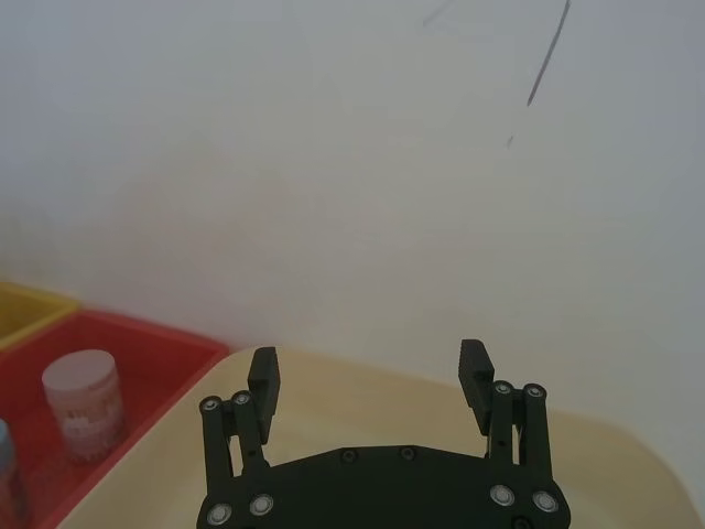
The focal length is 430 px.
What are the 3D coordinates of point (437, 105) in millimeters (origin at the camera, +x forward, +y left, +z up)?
(288, -56, 106)

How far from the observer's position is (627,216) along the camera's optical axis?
282mm

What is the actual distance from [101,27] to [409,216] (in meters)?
0.284

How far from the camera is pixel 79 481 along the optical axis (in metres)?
0.332

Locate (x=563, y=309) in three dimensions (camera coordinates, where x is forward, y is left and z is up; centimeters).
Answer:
(32.0, -15.5, -3.3)

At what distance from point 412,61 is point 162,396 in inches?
14.59

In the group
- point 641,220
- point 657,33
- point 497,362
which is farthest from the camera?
point 497,362

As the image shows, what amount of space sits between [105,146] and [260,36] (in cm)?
18.4

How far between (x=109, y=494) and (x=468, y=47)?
34.9cm

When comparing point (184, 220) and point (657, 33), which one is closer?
point (657, 33)

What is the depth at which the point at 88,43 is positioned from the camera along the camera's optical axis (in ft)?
1.141

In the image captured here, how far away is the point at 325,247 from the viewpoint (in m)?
0.357

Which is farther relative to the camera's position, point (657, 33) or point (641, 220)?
point (641, 220)

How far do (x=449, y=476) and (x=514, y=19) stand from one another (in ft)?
0.837

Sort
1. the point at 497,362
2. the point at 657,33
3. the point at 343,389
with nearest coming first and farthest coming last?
the point at 657,33 < the point at 497,362 < the point at 343,389

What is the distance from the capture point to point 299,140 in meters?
0.327

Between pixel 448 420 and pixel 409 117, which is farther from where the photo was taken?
pixel 448 420

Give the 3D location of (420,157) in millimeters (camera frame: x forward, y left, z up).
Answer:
(306, -47, 76)

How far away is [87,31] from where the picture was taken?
343 millimetres

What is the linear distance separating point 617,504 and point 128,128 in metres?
0.493

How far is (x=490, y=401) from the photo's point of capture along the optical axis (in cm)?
14.8

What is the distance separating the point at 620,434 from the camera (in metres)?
0.321

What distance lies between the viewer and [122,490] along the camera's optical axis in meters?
0.269
